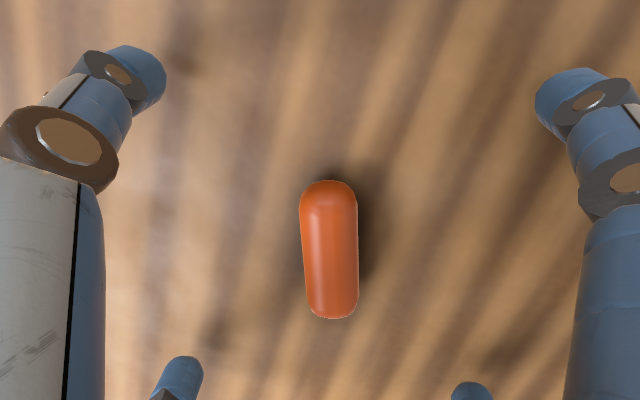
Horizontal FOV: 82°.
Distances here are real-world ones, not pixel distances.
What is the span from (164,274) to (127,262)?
0.021 meters

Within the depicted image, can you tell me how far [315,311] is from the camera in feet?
0.574

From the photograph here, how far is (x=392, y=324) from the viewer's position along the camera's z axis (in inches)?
8.05

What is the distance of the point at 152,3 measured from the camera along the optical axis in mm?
146

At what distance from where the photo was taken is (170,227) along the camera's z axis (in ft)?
0.620

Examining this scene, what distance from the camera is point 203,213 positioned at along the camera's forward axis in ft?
0.604

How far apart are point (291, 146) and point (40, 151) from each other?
10.5cm

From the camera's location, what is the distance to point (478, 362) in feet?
0.693

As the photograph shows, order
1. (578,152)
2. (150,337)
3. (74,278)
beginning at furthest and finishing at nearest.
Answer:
(150,337) → (578,152) → (74,278)

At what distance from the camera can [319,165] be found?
0.169m

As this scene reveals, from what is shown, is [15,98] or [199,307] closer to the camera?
[15,98]

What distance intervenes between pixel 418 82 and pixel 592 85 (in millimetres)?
60

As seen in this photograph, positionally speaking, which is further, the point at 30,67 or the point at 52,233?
the point at 30,67

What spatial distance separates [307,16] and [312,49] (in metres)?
0.012

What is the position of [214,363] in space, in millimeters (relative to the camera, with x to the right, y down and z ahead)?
(-66, 102, 228)

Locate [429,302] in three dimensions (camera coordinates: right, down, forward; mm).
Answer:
(59, 55, 196)

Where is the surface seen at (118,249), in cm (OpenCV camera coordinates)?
(-10.9, 2.7, 19.7)

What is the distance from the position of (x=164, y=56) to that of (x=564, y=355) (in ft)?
0.836

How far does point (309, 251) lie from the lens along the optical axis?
161 mm

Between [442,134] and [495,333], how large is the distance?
0.119 m

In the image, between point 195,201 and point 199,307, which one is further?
point 199,307

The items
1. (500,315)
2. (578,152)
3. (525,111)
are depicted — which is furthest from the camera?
(500,315)

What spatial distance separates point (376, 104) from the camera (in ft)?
0.510
